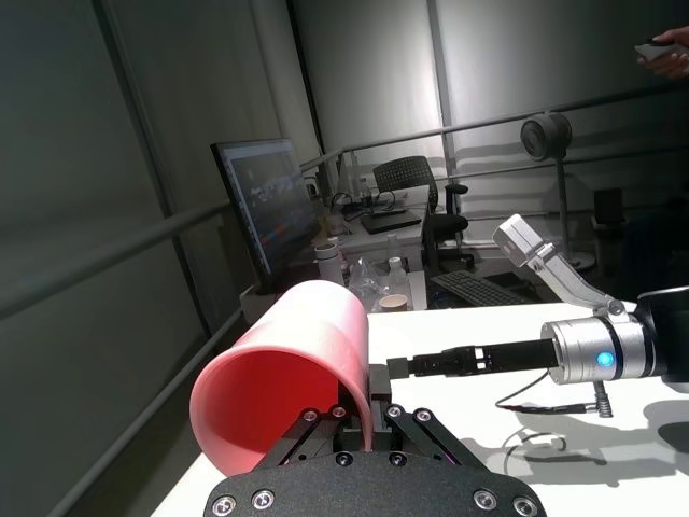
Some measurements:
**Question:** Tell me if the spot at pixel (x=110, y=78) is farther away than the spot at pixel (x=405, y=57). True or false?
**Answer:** false

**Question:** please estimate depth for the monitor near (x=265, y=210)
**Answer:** 1.18 metres

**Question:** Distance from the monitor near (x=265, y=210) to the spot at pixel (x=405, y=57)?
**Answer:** 2.33 metres

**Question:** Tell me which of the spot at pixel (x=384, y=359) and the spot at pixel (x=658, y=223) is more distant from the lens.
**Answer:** the spot at pixel (x=658, y=223)

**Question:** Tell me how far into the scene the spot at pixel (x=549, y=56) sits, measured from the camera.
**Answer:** 2.72 metres

